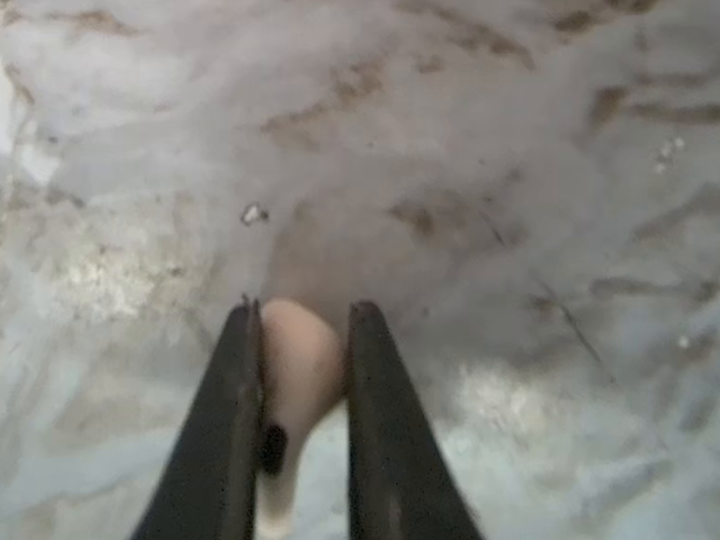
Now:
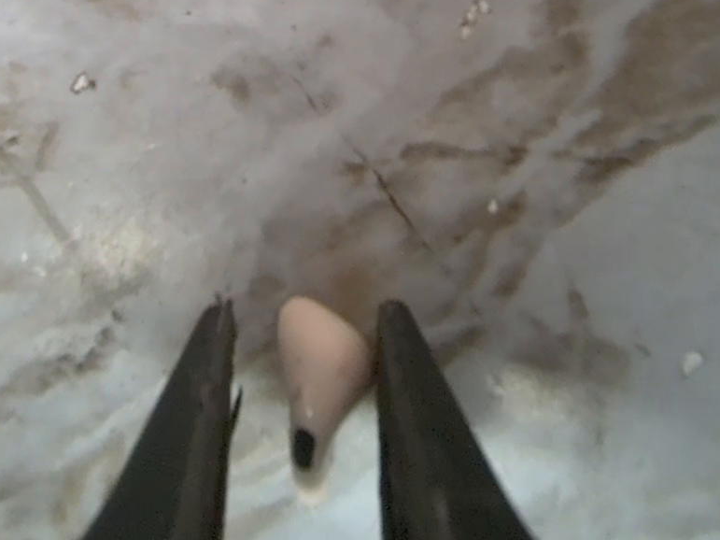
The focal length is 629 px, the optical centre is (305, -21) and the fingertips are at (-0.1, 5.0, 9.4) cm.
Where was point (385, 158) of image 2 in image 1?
[573, 293]
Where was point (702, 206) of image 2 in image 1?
out of view
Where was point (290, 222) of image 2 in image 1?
[472, 357]
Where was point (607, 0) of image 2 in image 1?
out of view
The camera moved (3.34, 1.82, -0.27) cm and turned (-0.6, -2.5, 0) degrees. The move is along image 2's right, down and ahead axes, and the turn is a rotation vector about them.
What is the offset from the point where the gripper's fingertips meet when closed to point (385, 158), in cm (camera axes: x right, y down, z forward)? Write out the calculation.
Same point in image 1: (573, 293)
Lens distortion: small
Without the rotation = (573, 293) rotated by (0.6, 2.5, 0) degrees = (605, 291)
Disparity in x = 605 - 385 = 220 px
Pixels from centre = 605 - 305 = 300 px
Depth = (focal length · move right - pixels from centre · move ahead) / disparity = (629 · 3.34 - 300 · (-0.27)) / 220 = (2100.86 - (-81)) / 220 = 2181.86 / 220 = 9.9 cm
Right of the camera ≈ 1.3 cm
Down from the camera ≈ 2.6 cm
Offset = (right, down, depth) - fingertips = (1.3, 2.6, 9.9) - (-0.1, 5.0, 9.4) = (1.4, -2.4, 0.5) cm
If I closed now, would that point be between the fingertips? no
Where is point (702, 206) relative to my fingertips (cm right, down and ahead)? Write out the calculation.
Same point in image 1: out of view, so can't triangulate
Depth by eye ≈ 9.3 cm
Right of the camera ≈ 5.9 cm
Down from the camera ≈ 3.1 cm
Offset = (right, down, depth) - fingertips = (5.9, 3.1, 9.3) - (-0.1, 5.0, 9.4) = (6.0, -1.9, -0.1) cm
If I closed now, would that point be between the fingertips? no
